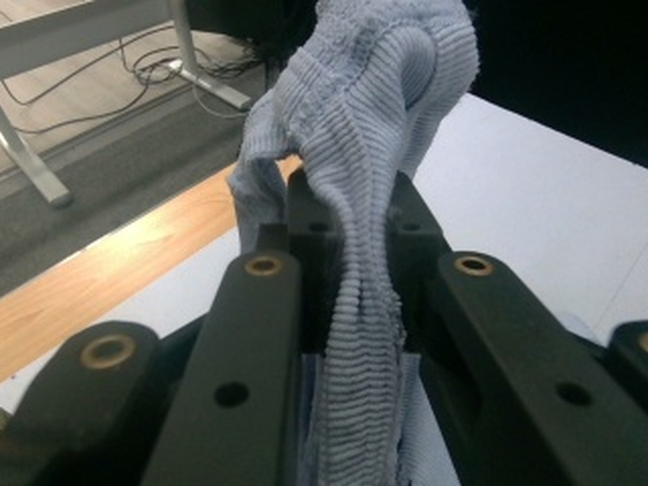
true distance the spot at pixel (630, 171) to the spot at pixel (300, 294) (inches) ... 21.5
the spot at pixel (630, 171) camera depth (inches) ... 19.3
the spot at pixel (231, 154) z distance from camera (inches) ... 62.6
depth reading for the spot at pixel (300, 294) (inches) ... 2.9
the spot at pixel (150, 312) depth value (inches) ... 14.3
